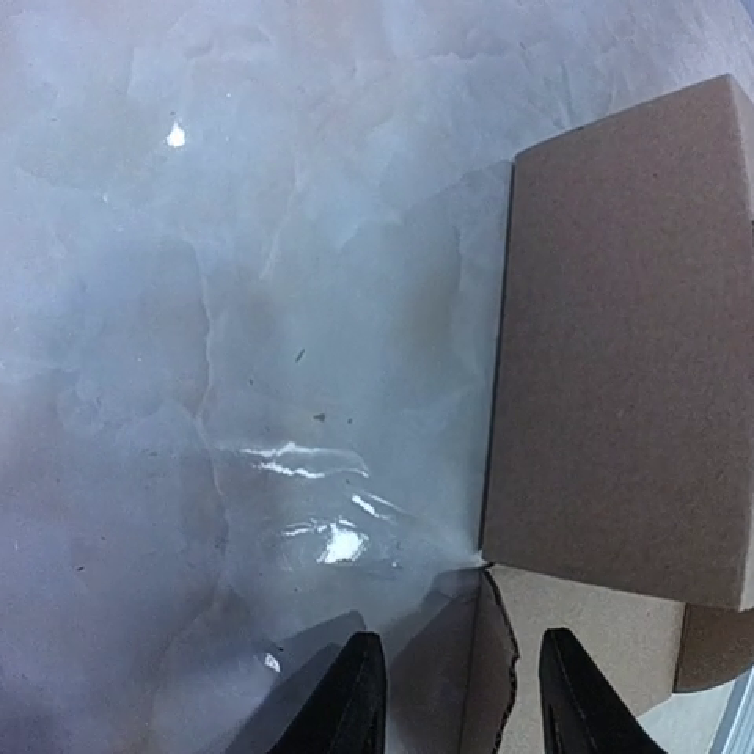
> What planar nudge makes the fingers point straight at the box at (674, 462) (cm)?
The offset is 3.7 centimeters right and 3.4 centimeters up.
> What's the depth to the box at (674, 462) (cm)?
The camera is 9.0 centimeters from the box at (674, 462).
